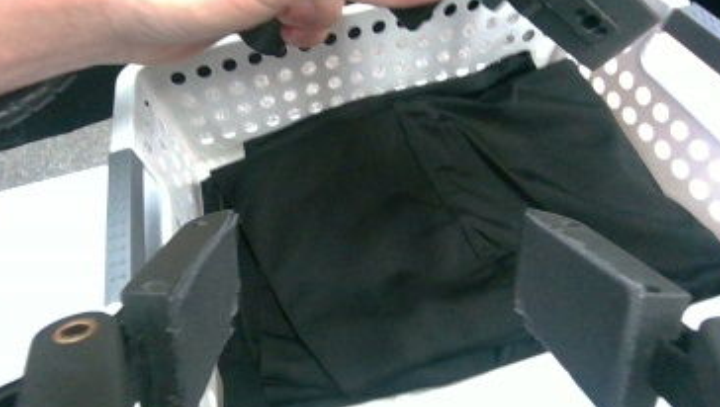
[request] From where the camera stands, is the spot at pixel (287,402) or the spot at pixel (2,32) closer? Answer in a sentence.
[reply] Measured from the camera, the closer of the spot at pixel (287,402) and the spot at pixel (2,32) is the spot at pixel (2,32).
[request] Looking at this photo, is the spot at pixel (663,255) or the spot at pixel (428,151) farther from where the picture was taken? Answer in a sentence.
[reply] Between the spot at pixel (663,255) and the spot at pixel (428,151), the object deeper in the scene is the spot at pixel (428,151).
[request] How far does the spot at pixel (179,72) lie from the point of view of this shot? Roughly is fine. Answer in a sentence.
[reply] In this image, the depth of the spot at pixel (179,72) is roughly 235 millimeters.
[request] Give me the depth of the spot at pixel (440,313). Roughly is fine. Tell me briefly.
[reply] The depth of the spot at pixel (440,313) is 199 millimeters.
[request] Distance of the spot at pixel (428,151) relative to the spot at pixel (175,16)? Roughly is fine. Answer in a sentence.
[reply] Measured in 3D, the distance from the spot at pixel (175,16) to the spot at pixel (428,151) is 163 millimeters.
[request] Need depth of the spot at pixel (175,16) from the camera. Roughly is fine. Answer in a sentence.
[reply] Relative to the camera, the spot at pixel (175,16) sits at a depth of 140 millimeters.
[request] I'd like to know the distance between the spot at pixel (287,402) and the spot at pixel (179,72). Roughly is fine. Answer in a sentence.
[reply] Taking depth into account, the spot at pixel (287,402) and the spot at pixel (179,72) are 182 millimeters apart.
